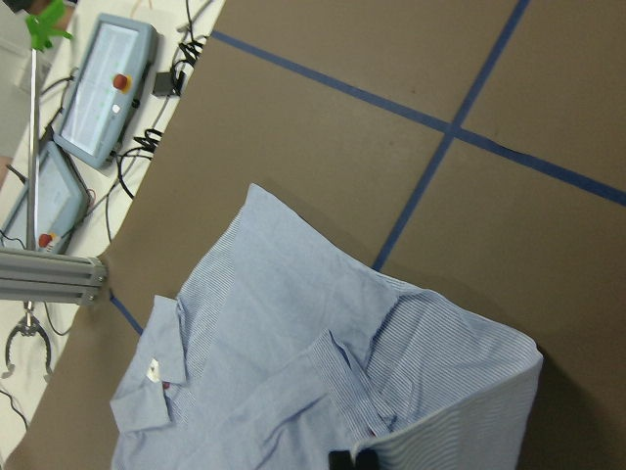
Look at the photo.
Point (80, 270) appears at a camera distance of 0.641 metres.
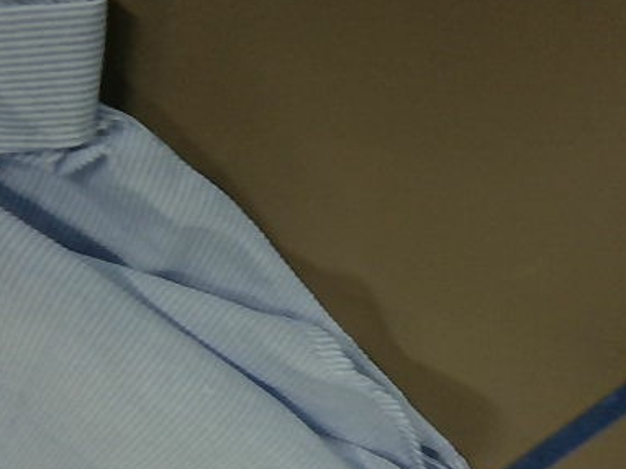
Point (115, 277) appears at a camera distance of 0.270 metres.
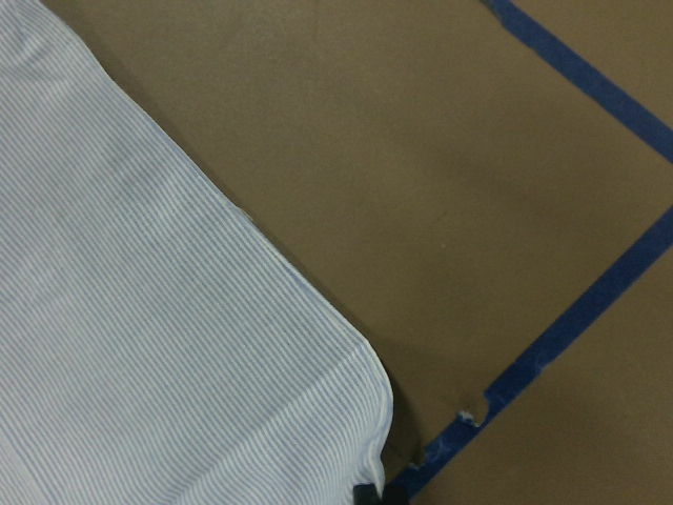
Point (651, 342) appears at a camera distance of 0.183 metres.
